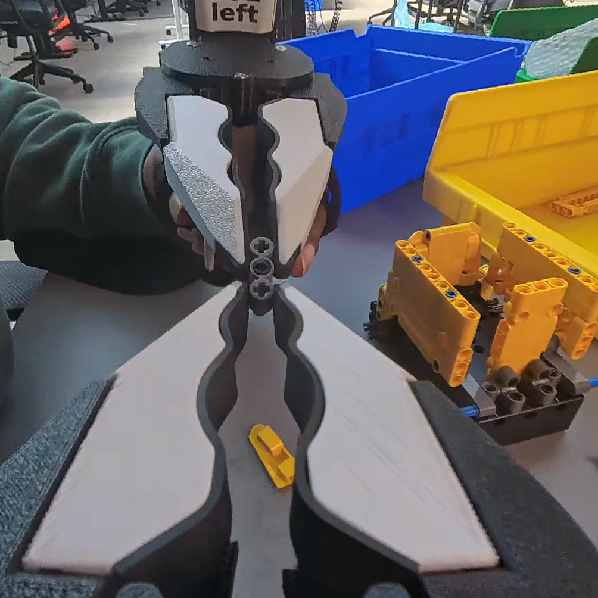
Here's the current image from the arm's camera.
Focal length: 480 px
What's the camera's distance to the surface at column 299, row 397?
4.2in
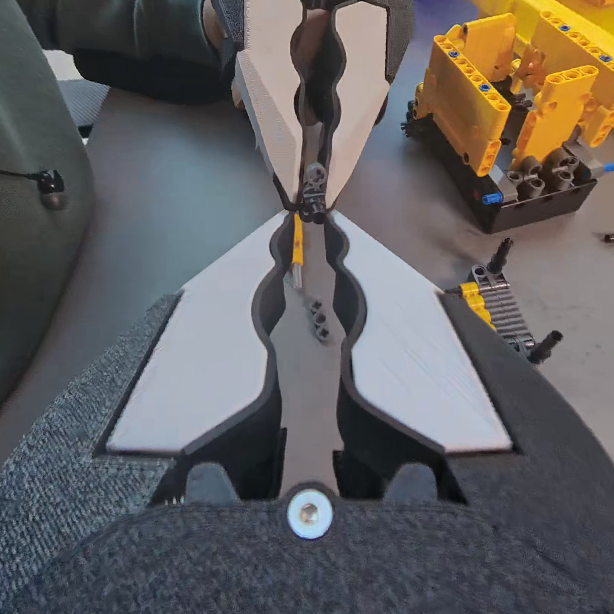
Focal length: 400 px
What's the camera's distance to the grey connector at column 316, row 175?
5.7in
